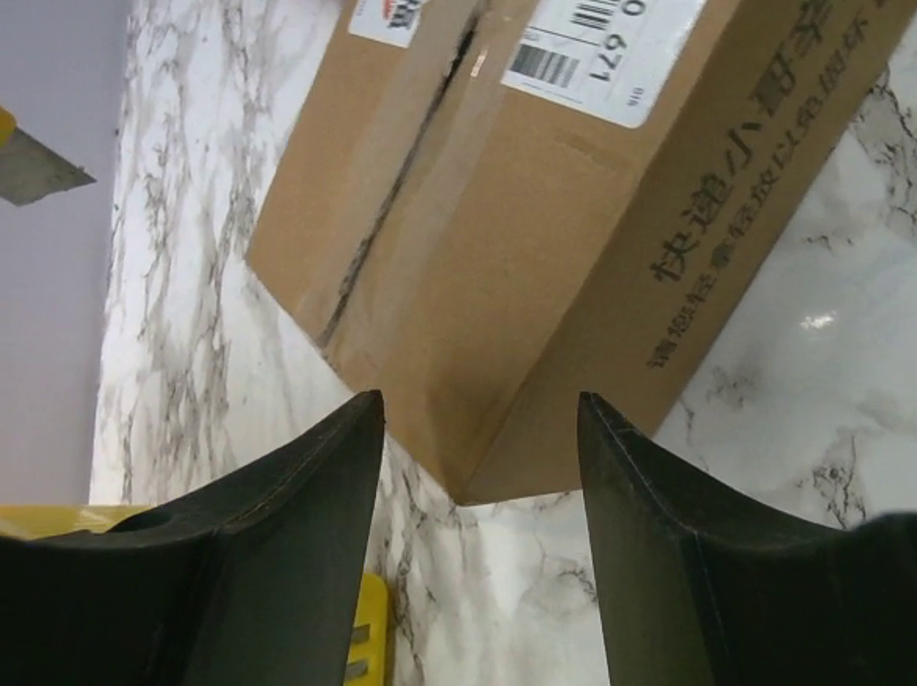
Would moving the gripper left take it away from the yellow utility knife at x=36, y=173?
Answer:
no
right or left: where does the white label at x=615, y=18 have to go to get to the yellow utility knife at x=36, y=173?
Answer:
left
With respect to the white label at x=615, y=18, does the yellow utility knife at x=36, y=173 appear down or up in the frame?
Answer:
down
